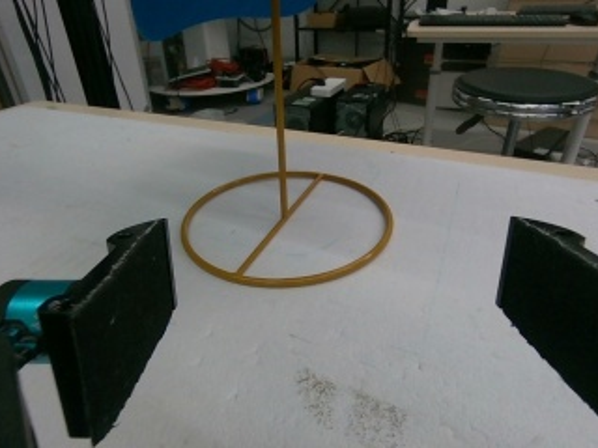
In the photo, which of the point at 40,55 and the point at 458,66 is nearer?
the point at 40,55

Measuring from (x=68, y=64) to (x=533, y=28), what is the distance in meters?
1.630

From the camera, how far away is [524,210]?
1.040 ft

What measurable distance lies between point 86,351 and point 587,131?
262.0 centimetres

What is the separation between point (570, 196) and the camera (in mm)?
332

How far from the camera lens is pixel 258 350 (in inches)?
8.17

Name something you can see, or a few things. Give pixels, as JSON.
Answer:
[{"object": "wire stand", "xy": [288, 224]}]

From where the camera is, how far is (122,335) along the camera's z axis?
0.074 meters

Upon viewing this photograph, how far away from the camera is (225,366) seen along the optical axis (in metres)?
0.199

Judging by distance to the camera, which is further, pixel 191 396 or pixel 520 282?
pixel 191 396

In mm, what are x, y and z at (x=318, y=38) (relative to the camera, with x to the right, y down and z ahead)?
(152, -1449, 3156)

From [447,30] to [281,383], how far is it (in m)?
1.327

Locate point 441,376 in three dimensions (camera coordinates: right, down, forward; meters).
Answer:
(0.067, 0.072, 0.191)

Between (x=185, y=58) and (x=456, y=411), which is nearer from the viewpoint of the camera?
(x=456, y=411)

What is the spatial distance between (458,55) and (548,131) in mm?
712

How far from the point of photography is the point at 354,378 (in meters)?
0.192

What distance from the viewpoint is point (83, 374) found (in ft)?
0.206

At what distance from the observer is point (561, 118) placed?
869mm
